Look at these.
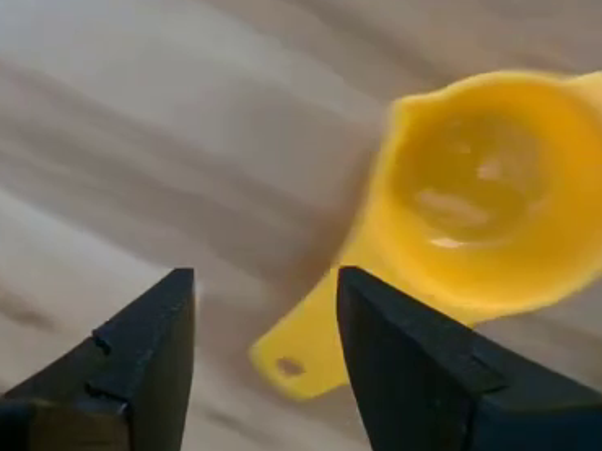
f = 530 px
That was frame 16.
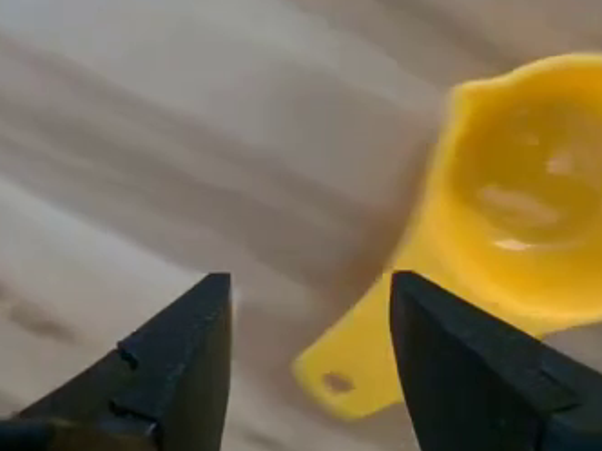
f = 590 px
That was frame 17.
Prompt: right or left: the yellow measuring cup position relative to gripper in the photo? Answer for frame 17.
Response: Right

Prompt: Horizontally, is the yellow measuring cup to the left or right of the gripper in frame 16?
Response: Right

